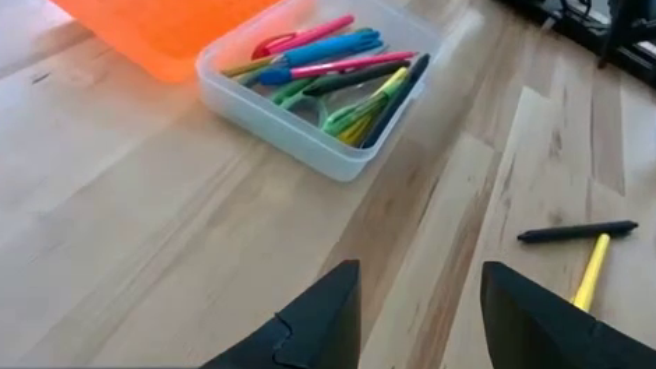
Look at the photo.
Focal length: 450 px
### From the camera's view, the space between the yellow pencil @ x=593, y=274 and the black pen @ x=419, y=67 lies on which side of the black pen @ x=419, y=67, right or left?
a) left
b) right
b

### To put the black pen @ x=419, y=67 on the opposite side of the yellow pencil @ x=593, y=274 in the camera's view, should it be moved left or right?
a) right
b) left
a

